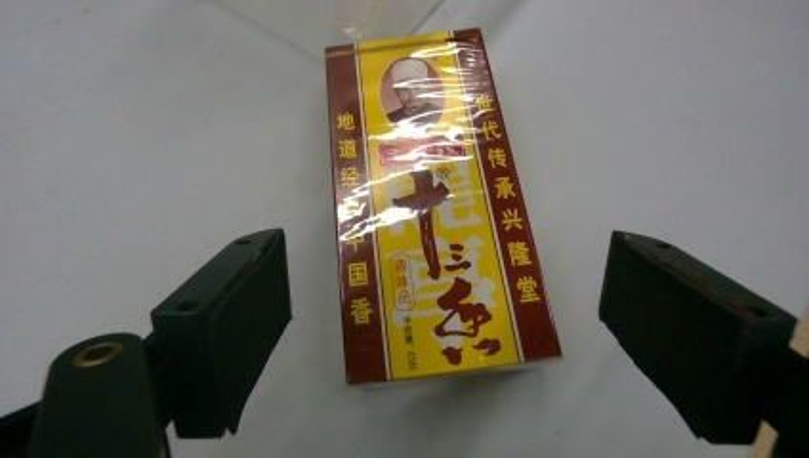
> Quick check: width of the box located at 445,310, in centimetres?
5.8 centimetres
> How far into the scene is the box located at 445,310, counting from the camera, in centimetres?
11.7 centimetres
